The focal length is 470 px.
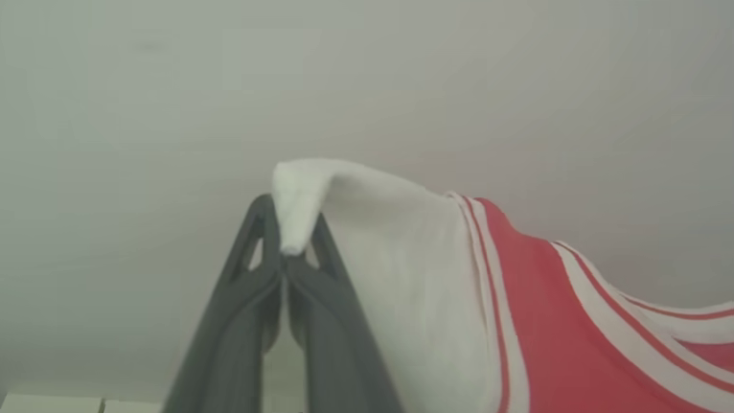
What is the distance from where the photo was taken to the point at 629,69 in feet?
0.978

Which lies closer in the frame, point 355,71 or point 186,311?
point 355,71

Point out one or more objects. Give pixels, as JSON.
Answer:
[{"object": "garment", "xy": [648, 400]}]

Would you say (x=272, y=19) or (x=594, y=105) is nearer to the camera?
(x=272, y=19)

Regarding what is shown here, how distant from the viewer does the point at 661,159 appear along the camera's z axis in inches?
13.34

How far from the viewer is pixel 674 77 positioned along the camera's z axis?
0.304 m

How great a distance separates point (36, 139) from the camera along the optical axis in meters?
0.273

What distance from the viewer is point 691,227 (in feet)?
1.239

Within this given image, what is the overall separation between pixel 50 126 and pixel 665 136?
399mm

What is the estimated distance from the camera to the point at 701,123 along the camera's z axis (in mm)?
326

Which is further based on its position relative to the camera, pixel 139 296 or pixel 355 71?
pixel 139 296

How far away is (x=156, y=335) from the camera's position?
1.244 feet

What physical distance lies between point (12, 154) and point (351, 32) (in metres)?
0.234

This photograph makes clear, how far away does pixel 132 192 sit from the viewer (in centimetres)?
30.3

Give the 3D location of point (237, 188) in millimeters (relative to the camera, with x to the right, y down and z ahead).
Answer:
(-89, -12, 310)

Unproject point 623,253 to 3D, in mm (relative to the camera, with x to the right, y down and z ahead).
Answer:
(192, 35, 385)

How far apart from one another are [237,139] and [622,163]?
0.257 metres

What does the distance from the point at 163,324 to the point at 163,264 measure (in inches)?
2.50
